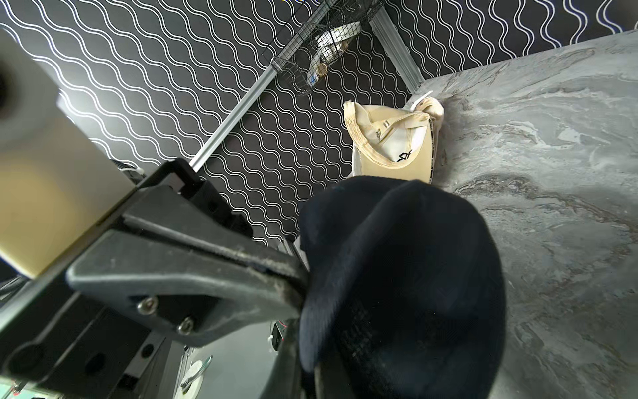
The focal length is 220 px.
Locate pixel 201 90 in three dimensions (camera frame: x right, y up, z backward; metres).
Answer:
(-0.309, 0.281, -0.641)

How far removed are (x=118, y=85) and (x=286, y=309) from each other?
0.761m

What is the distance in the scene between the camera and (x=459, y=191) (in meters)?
0.434

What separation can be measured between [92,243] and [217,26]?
0.720 meters

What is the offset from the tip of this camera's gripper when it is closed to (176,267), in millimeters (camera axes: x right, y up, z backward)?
(-47, 27, 18)

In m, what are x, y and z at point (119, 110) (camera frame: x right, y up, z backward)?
(-0.504, 0.211, -0.592)

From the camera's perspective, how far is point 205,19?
0.603 metres

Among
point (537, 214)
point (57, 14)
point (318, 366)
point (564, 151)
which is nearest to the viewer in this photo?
point (318, 366)

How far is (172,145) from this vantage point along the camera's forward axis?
0.651 metres

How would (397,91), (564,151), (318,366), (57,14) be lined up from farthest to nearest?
(397,91) > (57,14) > (564,151) > (318,366)

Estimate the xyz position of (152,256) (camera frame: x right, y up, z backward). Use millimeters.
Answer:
(-56, -20, -79)

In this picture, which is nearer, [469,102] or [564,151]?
[564,151]

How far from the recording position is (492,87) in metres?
0.537

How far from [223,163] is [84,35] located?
41.4 centimetres

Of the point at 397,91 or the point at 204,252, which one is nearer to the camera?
the point at 204,252

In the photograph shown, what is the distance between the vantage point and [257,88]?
672 mm

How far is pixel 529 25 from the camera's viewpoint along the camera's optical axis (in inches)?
19.76

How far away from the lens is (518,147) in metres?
0.402

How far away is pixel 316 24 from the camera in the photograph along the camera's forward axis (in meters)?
0.677

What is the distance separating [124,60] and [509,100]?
92.2cm

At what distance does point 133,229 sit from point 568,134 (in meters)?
0.563

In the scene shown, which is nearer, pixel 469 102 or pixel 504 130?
pixel 504 130

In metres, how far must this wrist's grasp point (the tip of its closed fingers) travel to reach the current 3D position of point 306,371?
0.031

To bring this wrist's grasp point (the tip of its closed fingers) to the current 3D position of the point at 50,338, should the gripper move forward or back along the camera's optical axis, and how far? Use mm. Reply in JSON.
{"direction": "back", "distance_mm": 21}

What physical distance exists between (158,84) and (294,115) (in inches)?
15.28

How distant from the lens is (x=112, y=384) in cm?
8.9

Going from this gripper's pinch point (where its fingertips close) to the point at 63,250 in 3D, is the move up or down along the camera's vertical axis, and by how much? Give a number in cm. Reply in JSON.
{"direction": "up", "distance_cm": 3.0}
